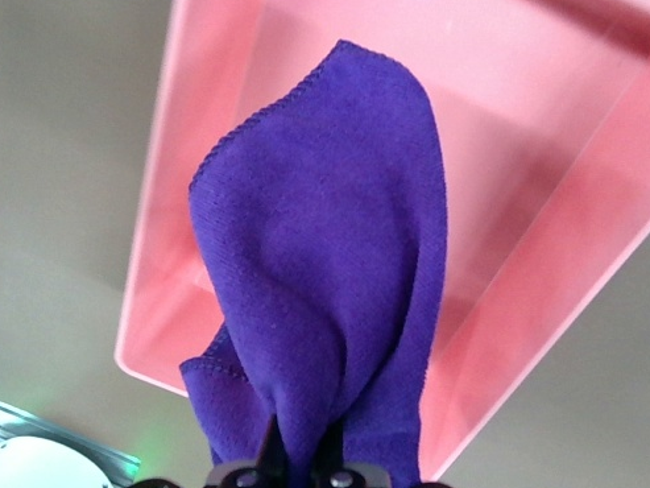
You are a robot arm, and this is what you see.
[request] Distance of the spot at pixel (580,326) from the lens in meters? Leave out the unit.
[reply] 0.385
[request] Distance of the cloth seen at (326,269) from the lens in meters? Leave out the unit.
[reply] 0.150
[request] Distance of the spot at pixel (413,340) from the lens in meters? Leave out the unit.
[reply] 0.153
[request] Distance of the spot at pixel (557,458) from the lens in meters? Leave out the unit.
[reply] 0.460
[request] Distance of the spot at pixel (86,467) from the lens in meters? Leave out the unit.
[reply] 0.582
